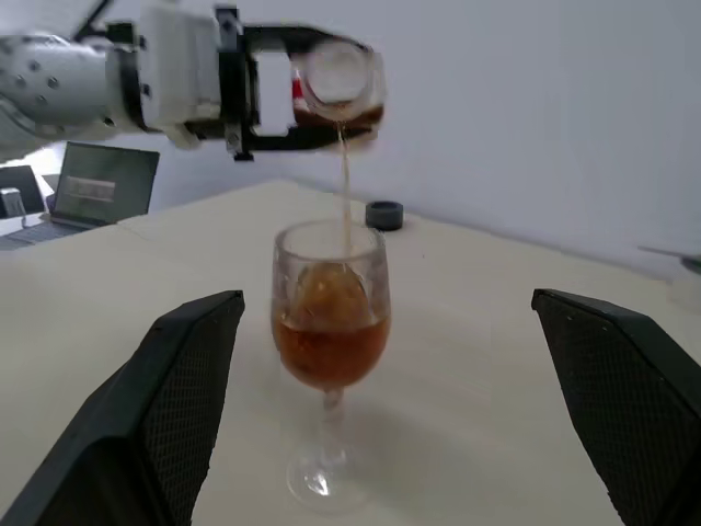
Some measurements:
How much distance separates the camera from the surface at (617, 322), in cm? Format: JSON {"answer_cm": 7.5}
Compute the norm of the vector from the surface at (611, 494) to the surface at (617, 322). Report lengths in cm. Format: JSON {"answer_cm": 3.0}
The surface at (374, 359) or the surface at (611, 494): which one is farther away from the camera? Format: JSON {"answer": "surface at (374, 359)"}
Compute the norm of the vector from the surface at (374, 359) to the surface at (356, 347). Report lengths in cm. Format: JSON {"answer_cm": 2.1}
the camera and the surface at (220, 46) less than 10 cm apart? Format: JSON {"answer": false}
